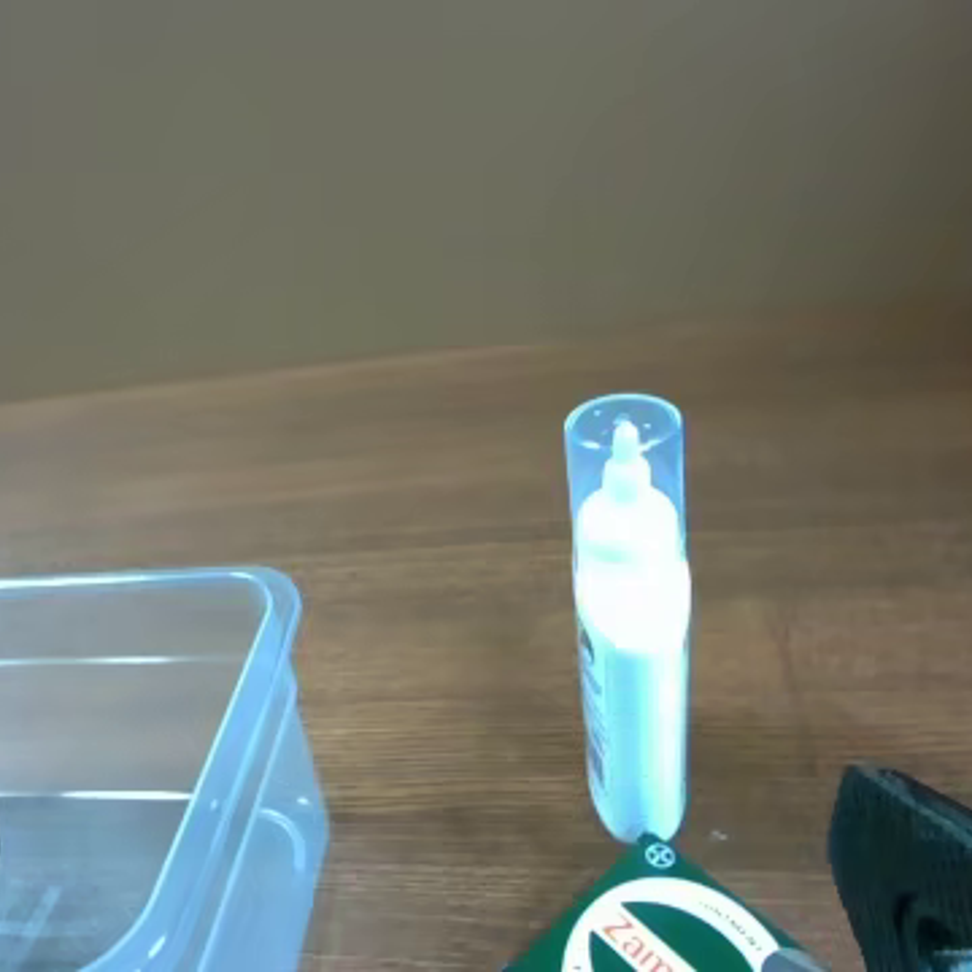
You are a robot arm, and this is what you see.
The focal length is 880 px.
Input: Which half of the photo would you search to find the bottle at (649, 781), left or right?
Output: Right.
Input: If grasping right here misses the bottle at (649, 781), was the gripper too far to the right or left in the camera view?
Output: Left.
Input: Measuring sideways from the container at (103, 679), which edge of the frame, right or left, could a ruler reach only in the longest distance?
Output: Right.
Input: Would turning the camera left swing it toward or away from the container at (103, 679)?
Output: Toward.
